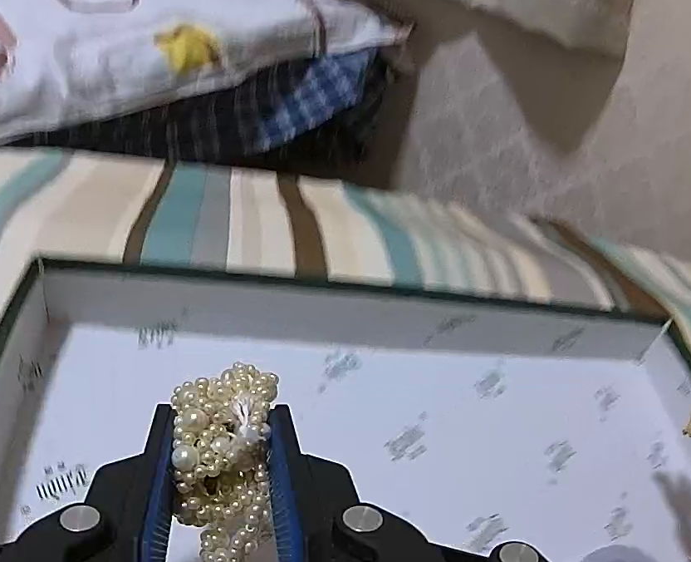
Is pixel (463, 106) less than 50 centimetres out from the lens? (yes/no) no
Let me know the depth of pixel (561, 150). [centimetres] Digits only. 79.7
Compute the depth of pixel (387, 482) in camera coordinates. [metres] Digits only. 0.174
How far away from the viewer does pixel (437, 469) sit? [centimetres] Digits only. 18.4
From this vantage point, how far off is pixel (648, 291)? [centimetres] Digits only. 34.3
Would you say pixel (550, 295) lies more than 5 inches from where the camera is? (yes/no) yes
